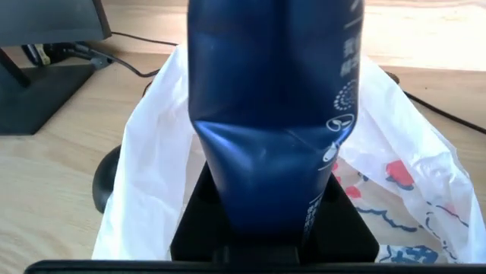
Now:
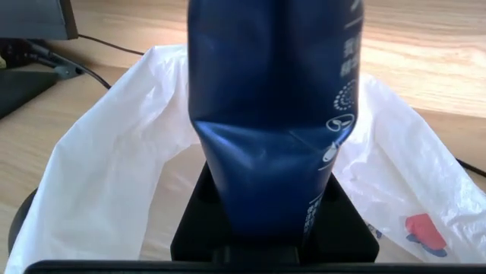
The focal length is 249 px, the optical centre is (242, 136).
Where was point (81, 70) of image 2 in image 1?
[112, 60]
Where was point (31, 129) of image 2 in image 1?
[84, 115]
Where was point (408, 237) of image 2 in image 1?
[388, 180]
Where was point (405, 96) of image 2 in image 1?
[407, 57]
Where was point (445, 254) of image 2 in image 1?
[414, 190]
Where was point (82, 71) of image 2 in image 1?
[112, 60]
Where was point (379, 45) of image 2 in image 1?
[377, 10]
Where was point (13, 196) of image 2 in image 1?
[85, 167]
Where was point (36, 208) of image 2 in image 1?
[121, 167]
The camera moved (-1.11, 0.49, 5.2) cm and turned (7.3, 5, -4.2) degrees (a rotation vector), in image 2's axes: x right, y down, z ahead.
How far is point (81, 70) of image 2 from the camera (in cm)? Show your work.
Match in image 1: (112, 60)
Lens distortion: small
Without the rotation = (112, 60) rotated by (-7.3, -5, 4.2) degrees = (93, 81)
Parallax in x = 93 − 81 = 12 px
Pixels from centre = 93 − 242 = -149 px
Depth = (focal length × move right − pixels from centre × move ahead) / parallax = (249 × (-1.11) − (-149) × 5.2) / 12 = (-276.39 − (-774.8)) / 12 = 498.41 / 12 = 41.5 cm
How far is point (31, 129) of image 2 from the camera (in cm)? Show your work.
Match in image 1: (84, 115)
Lens distortion: small
Without the rotation = (84, 115) rotated by (-7.3, -5, 4.2) degrees = (54, 133)
Parallax in x = 54 − 31 = 23 px
Pixels from centre = 54 − 242 = -188 px
Depth = (focal length × move right − pixels from centre × move ahead) / parallax = (249 × (-1.11) − (-188) × 5.2) / 23 = (-276.39 − (-977.6)) / 23 = 701.21 / 23 = 30.5 cm
